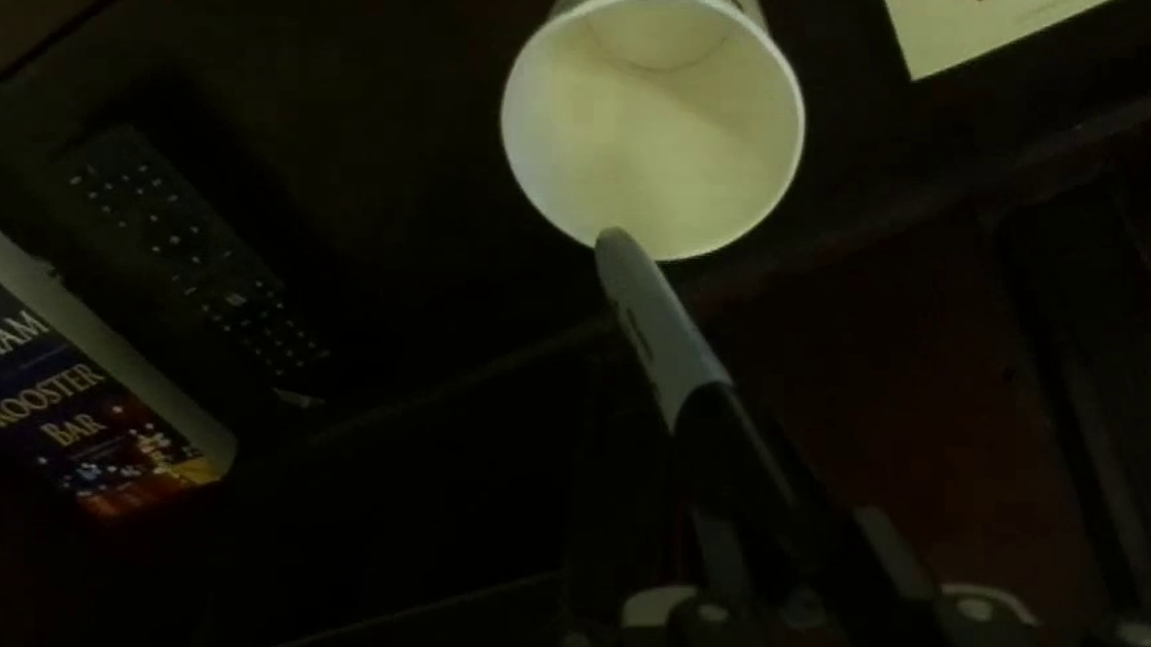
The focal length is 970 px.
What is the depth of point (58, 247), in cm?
47.1
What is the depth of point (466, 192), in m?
0.434
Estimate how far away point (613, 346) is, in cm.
48.7
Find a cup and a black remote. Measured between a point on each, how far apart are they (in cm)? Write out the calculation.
Cup: pixel (655, 119), depth ≈ 33.0 cm
Black remote: pixel (201, 256), depth ≈ 43.3 cm
Offset in the image plane ≈ 20.1 cm
Depth offset = 43.3 - 33.0 = 10.3 cm
Straight-line distance = √(offset in the image plane² + depth offset²) = √(20.1² + 10.3²) = 22.6 cm
